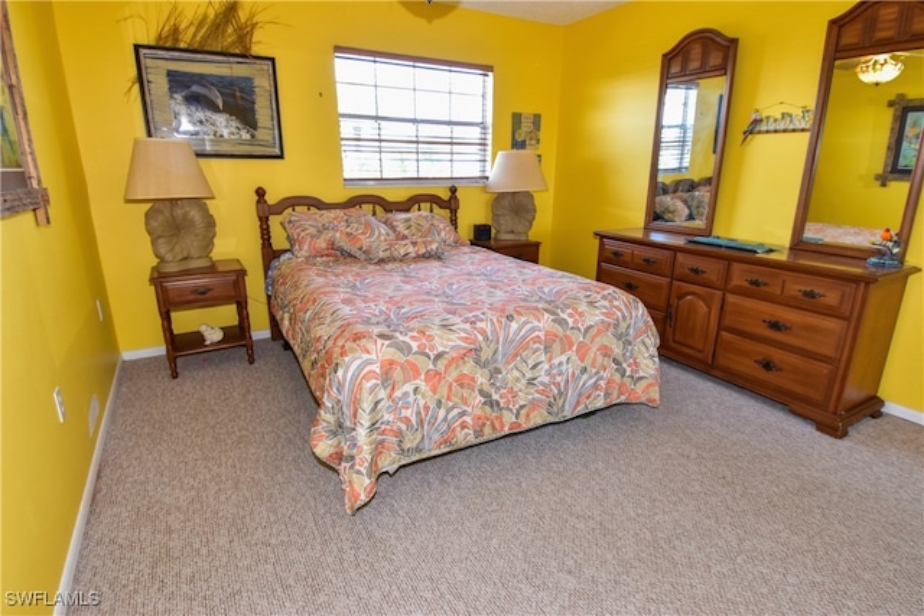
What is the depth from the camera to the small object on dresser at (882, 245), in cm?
239.8
